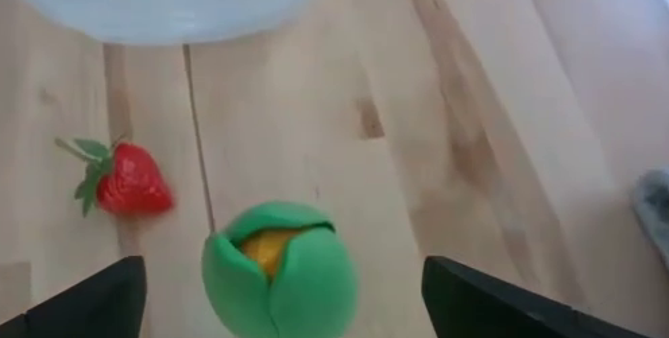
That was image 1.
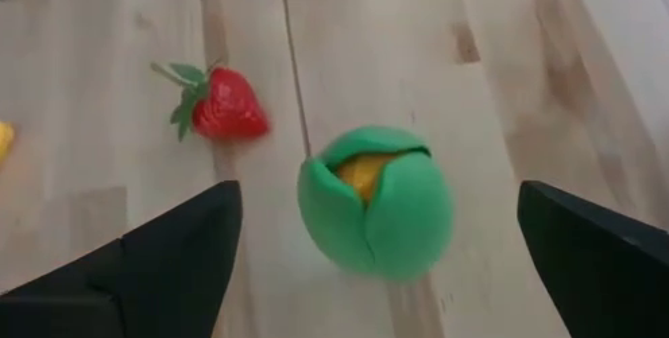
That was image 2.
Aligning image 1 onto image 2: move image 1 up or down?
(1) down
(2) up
2
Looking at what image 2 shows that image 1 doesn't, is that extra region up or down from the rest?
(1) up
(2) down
2
